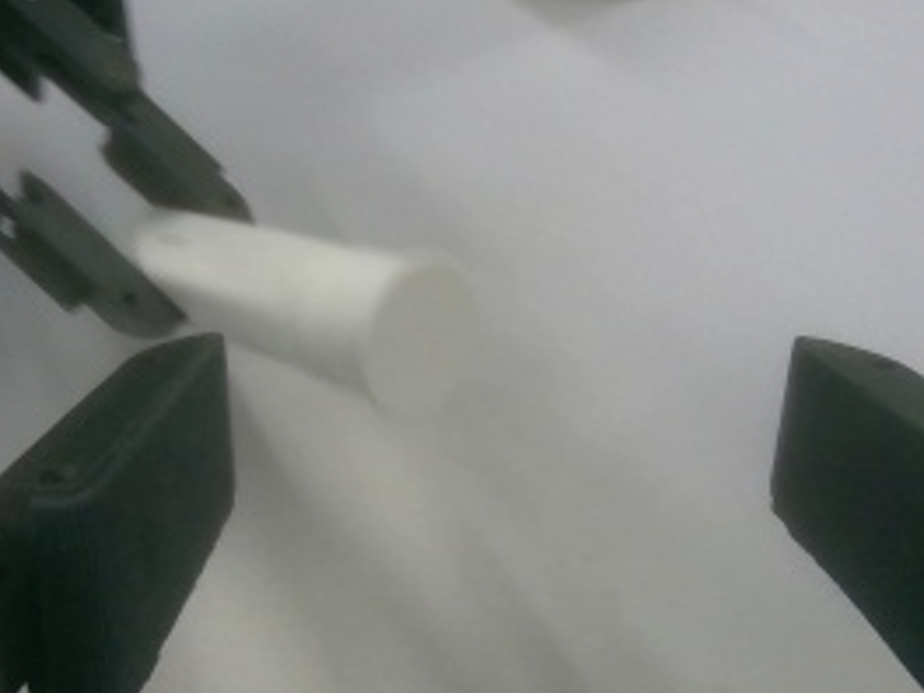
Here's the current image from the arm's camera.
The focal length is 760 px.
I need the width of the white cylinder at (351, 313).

2 centimetres

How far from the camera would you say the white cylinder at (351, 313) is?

12 centimetres

